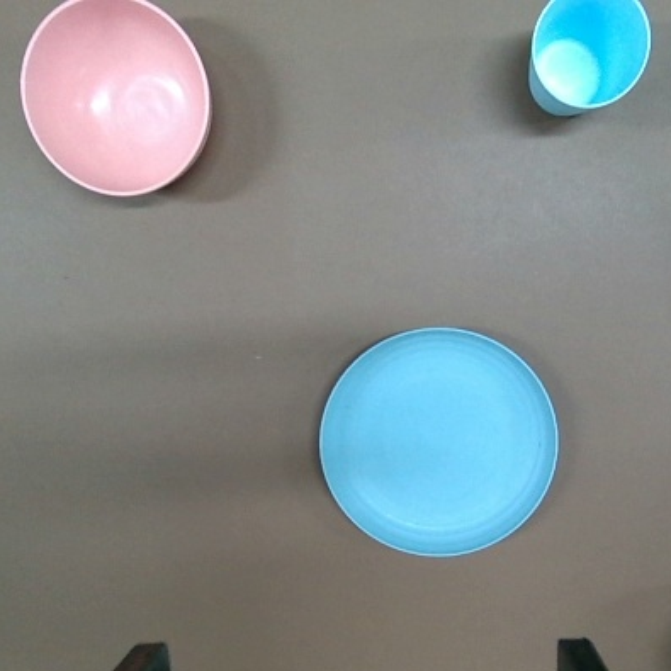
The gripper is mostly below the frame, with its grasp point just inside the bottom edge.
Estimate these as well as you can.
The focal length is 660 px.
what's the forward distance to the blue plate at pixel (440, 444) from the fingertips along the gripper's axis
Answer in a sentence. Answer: To be level with the blue plate at pixel (440, 444), the gripper must still advance 41.0 centimetres.
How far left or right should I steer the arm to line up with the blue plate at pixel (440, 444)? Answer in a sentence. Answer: The side-to-side move that centers the gripper on the blue plate at pixel (440, 444) is 4.1 centimetres to the right.
